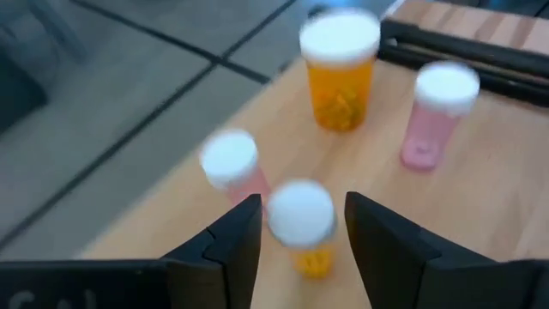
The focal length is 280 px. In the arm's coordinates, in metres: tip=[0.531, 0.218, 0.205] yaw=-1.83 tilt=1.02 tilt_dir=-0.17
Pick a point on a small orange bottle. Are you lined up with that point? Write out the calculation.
Small orange bottle: pixel (302, 225)
Where the gripper would land if it went straight down: (302, 205)
Gap right in the image ≈ -0.001 m
Gap up in the image ≈ -0.009 m
Image right, in the arm's axes = (cos(yaw), sin(yaw)) = (cos(-1.83), sin(-1.83)) = (-0.256, -0.967)
Image up, in the arm's axes = (-sin(yaw), cos(yaw)) = (0.967, -0.256)
Move = gap right × image right + gap up × image up = -0.001 × (-0.256, -0.967) + (-0.009) × (0.967, -0.256) = (-0.008, 0.003) m
Target = tip + move = (0.531, 0.218) + (-0.008, 0.003) = (0.523, 0.221) m
Distance to move = √((-0.008)² + 0.003²) = 0.009 m
Lined up (within 0.02 m)? 0.009 < 0.02, so yes
